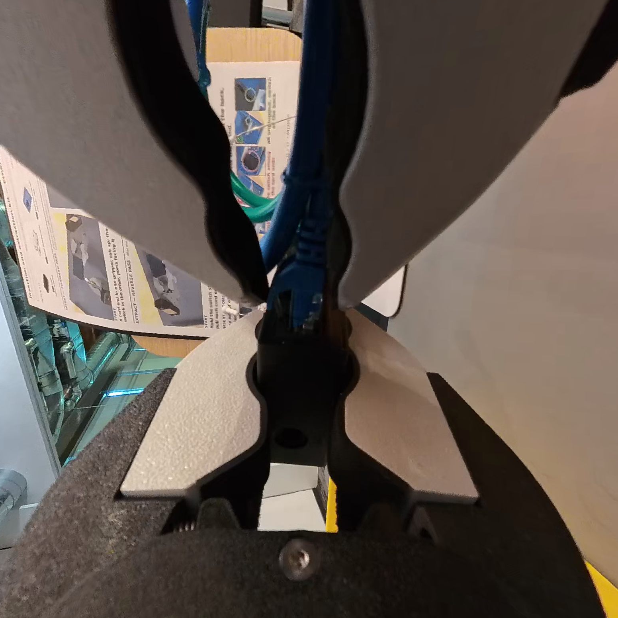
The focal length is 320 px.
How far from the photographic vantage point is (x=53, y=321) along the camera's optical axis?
375.3cm

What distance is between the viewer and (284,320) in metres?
0.088

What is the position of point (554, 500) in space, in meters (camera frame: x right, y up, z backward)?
(0.180, -0.142, -0.228)

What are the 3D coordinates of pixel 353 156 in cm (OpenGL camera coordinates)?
(0.6, 2.0, -4.4)

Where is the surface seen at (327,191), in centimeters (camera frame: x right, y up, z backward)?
(0.4, 2.4, -7.1)

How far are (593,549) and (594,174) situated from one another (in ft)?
0.797

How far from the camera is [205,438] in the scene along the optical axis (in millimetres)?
70

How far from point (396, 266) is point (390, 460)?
4.1cm

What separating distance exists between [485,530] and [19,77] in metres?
0.092

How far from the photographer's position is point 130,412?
0.076 m

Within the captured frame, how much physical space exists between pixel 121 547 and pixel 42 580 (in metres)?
0.011

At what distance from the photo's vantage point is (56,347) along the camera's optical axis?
369.3 cm

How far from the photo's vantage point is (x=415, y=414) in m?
0.079

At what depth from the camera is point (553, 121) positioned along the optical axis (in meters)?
0.236

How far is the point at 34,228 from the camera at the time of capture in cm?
42.7

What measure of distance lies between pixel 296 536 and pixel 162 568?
20mm

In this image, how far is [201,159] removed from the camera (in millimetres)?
48

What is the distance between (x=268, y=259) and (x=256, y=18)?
93.2 centimetres
